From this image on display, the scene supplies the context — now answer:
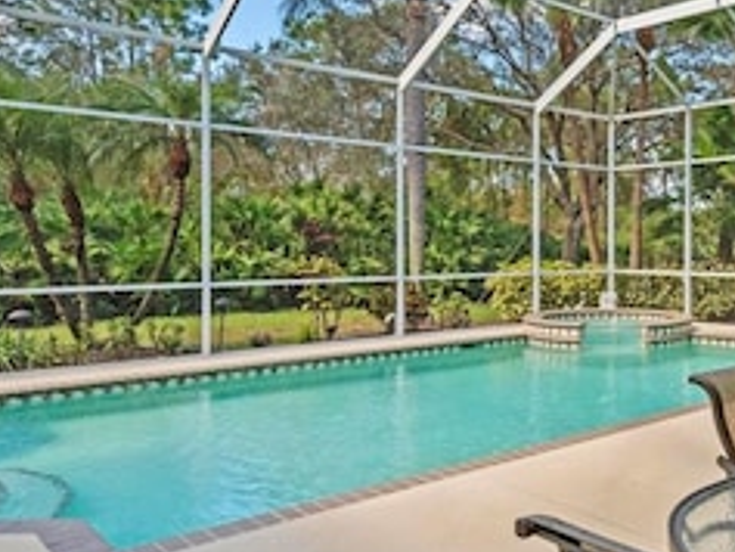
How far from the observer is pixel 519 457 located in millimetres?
5045

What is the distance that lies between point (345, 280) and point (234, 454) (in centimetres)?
465

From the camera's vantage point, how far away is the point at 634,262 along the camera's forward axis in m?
12.6

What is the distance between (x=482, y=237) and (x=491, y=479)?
780cm

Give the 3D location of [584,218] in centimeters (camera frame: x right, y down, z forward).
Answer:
(336, -89, 1277)

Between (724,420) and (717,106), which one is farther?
(717,106)

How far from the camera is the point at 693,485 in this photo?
428cm

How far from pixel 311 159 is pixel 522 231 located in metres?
3.25

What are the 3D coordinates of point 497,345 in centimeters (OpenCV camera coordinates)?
(174, 91, 1109)

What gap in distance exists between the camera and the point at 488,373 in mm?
9638

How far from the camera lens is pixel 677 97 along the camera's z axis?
11.7 m

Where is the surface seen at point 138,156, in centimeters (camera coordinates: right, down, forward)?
(-233, -133, 1047)

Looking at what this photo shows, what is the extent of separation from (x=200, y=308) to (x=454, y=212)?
3568mm

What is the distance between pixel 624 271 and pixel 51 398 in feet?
25.6

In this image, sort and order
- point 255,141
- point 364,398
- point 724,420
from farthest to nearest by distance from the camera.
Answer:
point 255,141 → point 364,398 → point 724,420

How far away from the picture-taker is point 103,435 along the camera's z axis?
7.47m

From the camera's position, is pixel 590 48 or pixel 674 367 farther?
pixel 590 48

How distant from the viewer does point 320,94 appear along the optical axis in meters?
11.2

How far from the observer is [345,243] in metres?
11.4

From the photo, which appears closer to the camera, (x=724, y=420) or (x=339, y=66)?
(x=724, y=420)

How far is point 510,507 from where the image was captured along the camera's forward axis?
4.14 m

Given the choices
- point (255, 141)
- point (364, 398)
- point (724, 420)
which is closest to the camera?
point (724, 420)

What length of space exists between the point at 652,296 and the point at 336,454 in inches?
294
